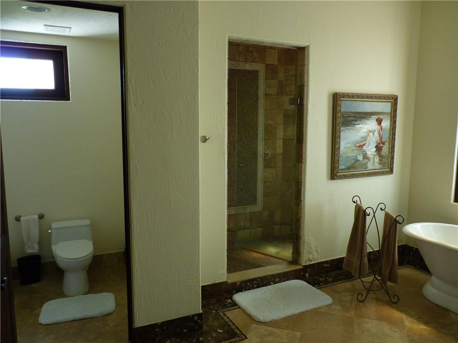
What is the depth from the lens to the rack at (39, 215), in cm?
377.8
